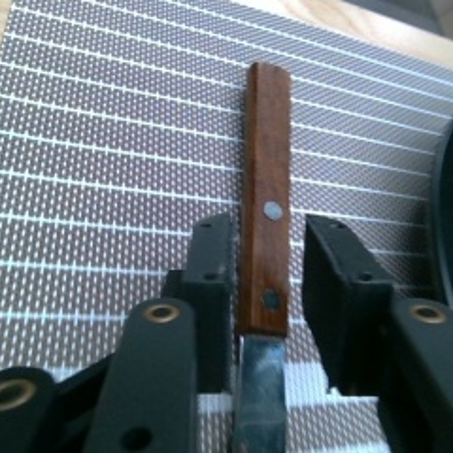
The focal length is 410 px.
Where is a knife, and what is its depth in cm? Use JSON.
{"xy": [263, 289], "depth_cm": 9.8}
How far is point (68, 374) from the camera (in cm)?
9.8
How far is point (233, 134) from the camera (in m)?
0.149
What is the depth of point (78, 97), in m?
0.132
